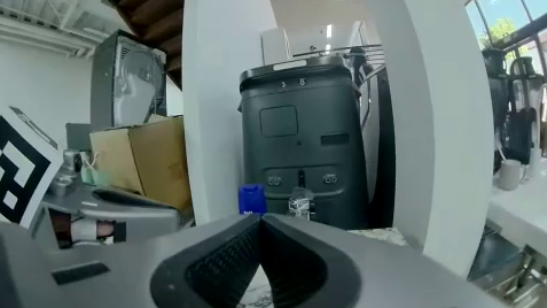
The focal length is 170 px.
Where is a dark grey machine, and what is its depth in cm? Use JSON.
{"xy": [303, 138], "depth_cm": 68.9}
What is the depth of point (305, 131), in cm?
68.8
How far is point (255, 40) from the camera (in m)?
1.63
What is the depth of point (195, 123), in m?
0.75
